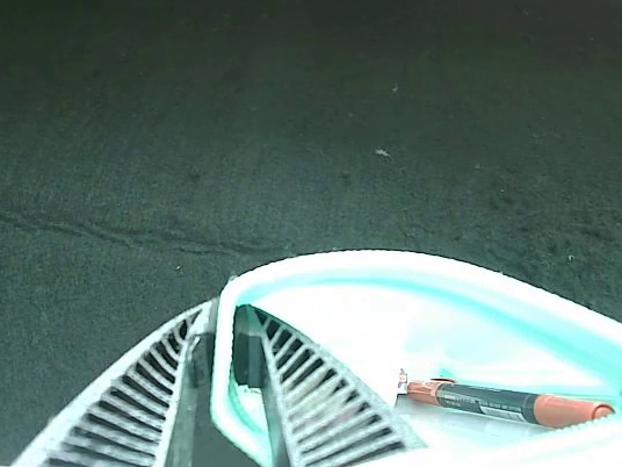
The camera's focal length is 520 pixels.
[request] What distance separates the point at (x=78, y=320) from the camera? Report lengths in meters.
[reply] 0.341 meters
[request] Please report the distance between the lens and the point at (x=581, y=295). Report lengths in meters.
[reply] 0.274 meters
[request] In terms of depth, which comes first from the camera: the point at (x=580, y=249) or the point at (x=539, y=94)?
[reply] The point at (x=580, y=249)
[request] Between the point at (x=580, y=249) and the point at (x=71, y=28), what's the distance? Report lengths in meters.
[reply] 0.437 meters
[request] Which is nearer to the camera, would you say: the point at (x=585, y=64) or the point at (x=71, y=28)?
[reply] The point at (x=585, y=64)
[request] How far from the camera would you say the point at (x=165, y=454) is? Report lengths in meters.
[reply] 0.087 meters
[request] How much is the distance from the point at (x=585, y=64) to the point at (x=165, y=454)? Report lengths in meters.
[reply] 0.339 meters
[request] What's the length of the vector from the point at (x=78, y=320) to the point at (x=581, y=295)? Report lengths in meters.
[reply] 0.301 meters
